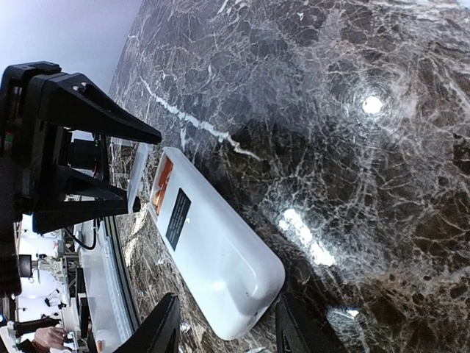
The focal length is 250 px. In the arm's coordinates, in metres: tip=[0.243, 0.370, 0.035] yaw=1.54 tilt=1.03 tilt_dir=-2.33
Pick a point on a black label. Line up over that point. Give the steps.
Black label: at (183, 202)
Going straight down, the gripper lands at: (241, 301)
Gap right in the picture ≈ -0.051 m
Gap up in the picture ≈ 0.045 m
Picture right, in the arm's axes = (cos(yaw), sin(yaw)) = (cos(1.54), sin(1.54)) = (0.031, 1.000)
Picture up, in the arm's axes = (-sin(yaw), cos(yaw)) = (-1.000, 0.031)
Move = gap right × picture right + gap up × picture up = -0.051 × (0.031, 1.000) + 0.045 × (-1.000, 0.031) = (-0.047, -0.050) m
New position = tip + move = (0.243, 0.370) + (-0.047, -0.050) = (0.196, 0.320) m
Length of the move = √((-0.047)² + (-0.050)²) = 0.069 m
Lined up already (within 0.02 m)? 0.069 ≥ 0.02, so no
